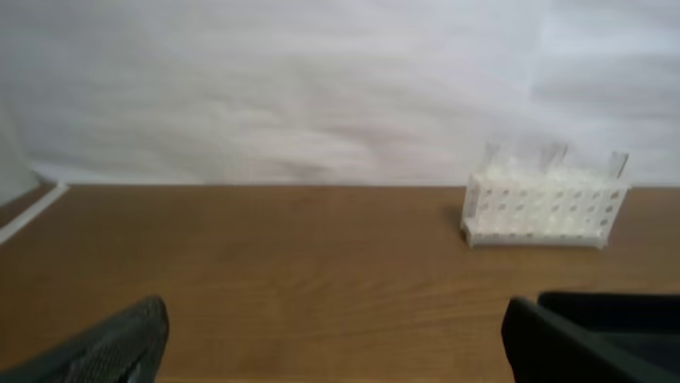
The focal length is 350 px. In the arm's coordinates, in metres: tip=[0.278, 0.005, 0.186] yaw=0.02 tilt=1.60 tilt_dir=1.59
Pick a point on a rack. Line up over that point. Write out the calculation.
Rack: at (544, 207)
Going straight down, the gripper lands: below the image
Error right in the image ≈ 0.257 m
Error up in the image ≈ 0.319 m
Image right, in the arm's axes = (cos(yaw), sin(yaw)) = (cos(0.02), sin(0.02)) = (1.000, 0.020)
Image up, in the arm's axes = (-sin(yaw), cos(yaw)) = (-0.020, 1.000)
Move = error right · image right + error up · image up = 0.257 · (1.000, 0.020) + 0.319 · (-0.020, 1.000) = (0.251, 0.324) m
Target = tip + move = (0.278, 0.005) + (0.251, 0.324) = (0.529, 0.329) m
Length of the move = √(0.251² + 0.324²) = 0.410 m
Lined up to begin with (within 0.02 m)? 0.410 ≥ 0.02, so no
